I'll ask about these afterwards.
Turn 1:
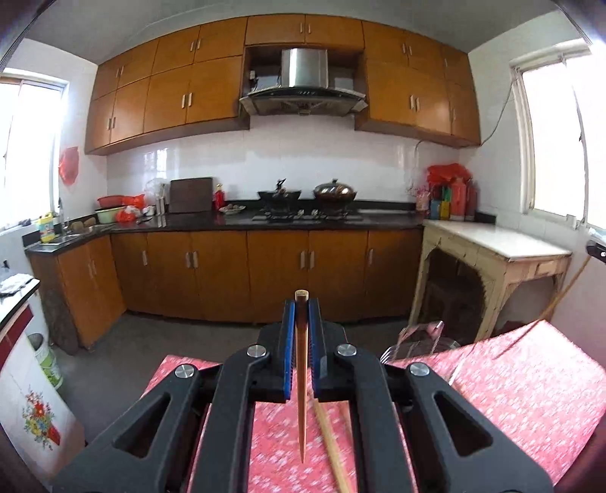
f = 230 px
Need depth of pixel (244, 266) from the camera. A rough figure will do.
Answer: 1.4 m
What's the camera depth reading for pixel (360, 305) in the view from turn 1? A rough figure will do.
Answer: 1.6 m
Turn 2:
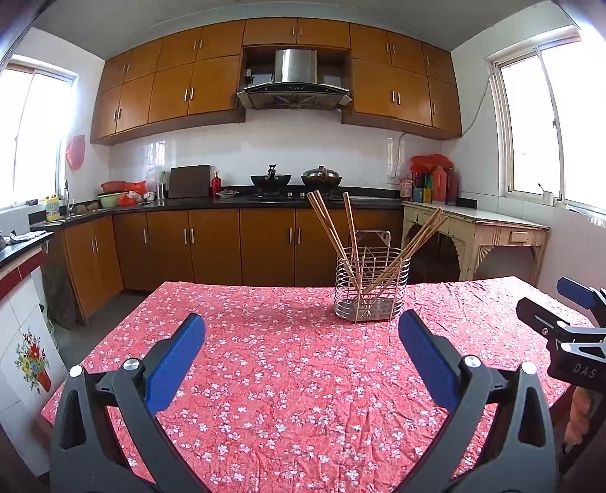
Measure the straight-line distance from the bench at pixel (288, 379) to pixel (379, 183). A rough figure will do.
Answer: 2.1 m
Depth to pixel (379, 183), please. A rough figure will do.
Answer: 2.1 m
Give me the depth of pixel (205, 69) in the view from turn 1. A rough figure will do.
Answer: 1.2 m
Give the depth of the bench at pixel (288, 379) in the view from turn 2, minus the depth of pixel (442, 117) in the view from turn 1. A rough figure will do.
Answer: -1.1 m
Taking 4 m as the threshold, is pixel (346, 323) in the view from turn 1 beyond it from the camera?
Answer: no
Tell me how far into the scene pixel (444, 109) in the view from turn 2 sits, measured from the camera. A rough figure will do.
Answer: 1.6 m
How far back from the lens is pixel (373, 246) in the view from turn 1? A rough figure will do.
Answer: 1.4 m
